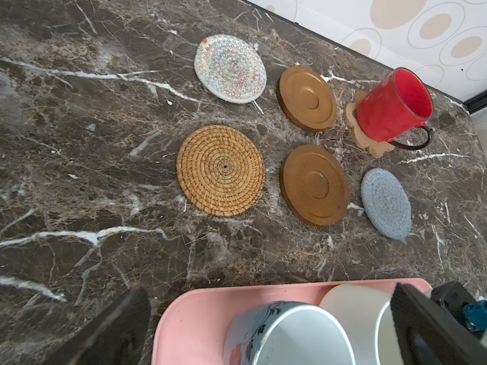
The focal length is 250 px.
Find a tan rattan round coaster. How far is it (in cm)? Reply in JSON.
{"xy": [221, 172], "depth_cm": 29.0}
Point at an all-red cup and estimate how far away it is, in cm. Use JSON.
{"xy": [396, 109], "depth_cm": 36.8}
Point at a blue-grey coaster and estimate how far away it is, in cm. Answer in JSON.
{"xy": [384, 199], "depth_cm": 39.6}
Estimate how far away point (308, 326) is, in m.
0.189
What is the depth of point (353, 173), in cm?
39.5
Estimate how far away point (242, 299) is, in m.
0.252
